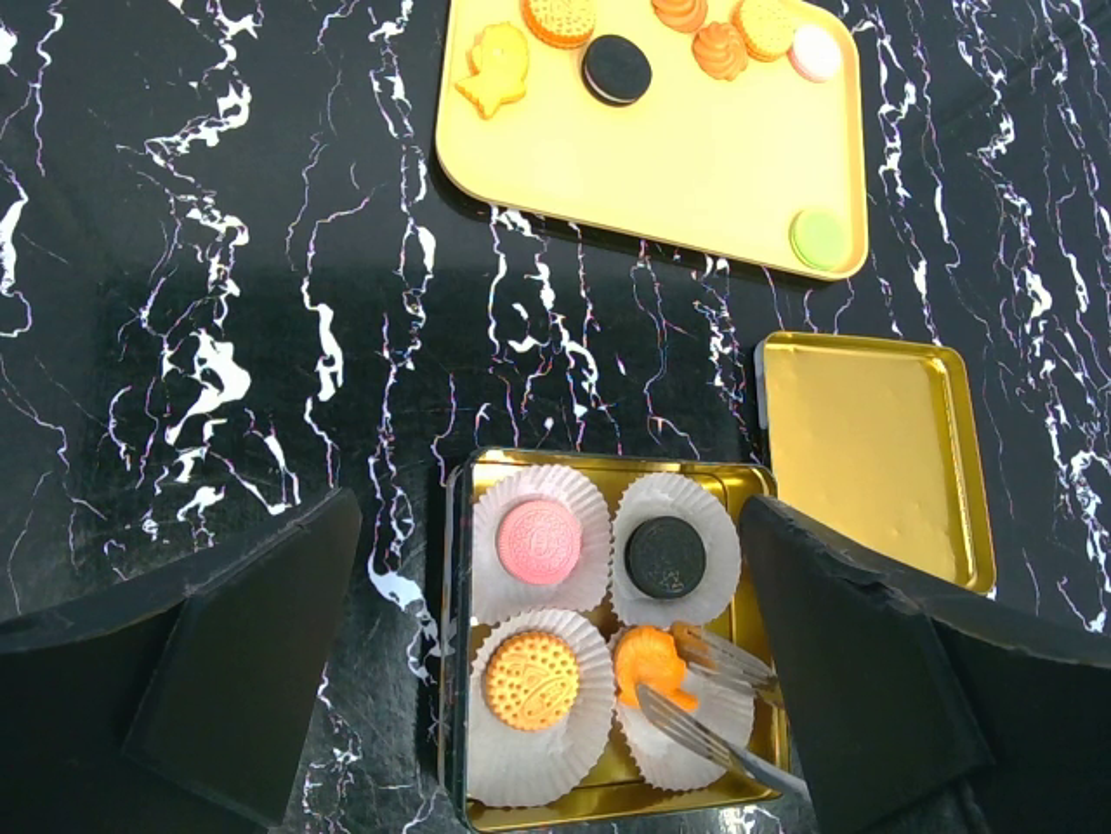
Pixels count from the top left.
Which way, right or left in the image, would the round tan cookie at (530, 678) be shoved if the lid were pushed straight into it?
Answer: left
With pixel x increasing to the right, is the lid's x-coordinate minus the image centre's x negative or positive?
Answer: positive
